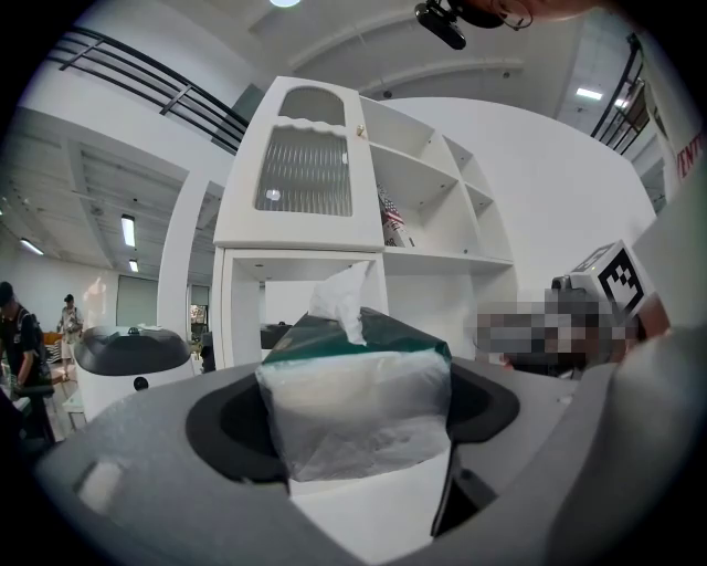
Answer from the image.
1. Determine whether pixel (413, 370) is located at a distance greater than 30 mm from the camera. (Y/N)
Y
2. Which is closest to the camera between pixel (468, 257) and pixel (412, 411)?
pixel (412, 411)
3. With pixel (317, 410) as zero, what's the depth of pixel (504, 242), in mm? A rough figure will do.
545 mm
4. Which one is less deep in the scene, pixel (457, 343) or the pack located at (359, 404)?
the pack located at (359, 404)
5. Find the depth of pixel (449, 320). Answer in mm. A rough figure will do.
823 mm
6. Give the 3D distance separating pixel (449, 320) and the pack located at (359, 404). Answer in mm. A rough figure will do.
927 mm
